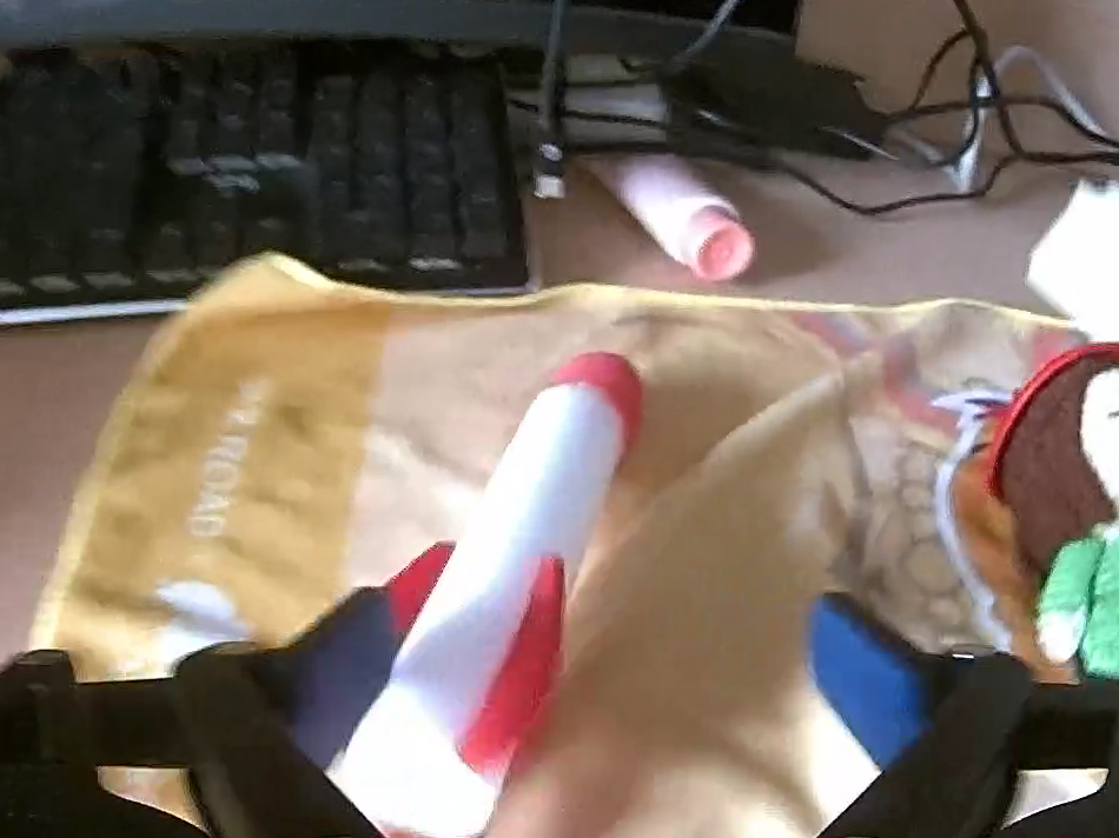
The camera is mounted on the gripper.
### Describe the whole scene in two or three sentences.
A gripper with blue pads reaches over a yellow printed cloth spread on a desk, with a white and red rocket-shaped object between its jaws. Behind the cloth are a black keyboard, a pink tube and some tangled cables. A figure with brown and green parts is partly visible at the right edge.

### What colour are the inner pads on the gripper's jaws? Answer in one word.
Blue

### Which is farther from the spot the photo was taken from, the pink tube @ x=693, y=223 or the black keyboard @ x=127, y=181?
the pink tube

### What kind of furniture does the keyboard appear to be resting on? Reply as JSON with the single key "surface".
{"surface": "desk"}

